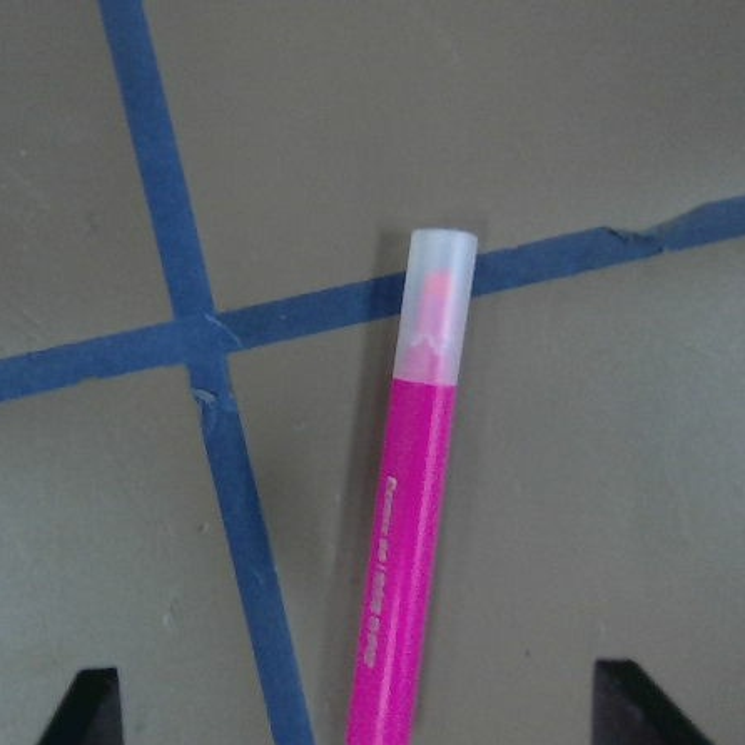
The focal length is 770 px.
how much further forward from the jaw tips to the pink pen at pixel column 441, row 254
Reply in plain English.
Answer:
The approach depth from the fingertips to the pink pen at pixel column 441, row 254 is about 0.028 metres.
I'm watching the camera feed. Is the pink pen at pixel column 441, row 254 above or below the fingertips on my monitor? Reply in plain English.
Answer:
In the camera image, the pink pen at pixel column 441, row 254 is above the fingertips.
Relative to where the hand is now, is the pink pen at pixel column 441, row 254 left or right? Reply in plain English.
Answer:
Measured against the claw, the pink pen at pixel column 441, row 254 lies right.
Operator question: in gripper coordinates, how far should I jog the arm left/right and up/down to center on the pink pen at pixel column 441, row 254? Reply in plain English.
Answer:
To line the gripper up with the pink pen at pixel column 441, row 254 in its own frame, it should move 0.022 metres right and 0.091 metres up.
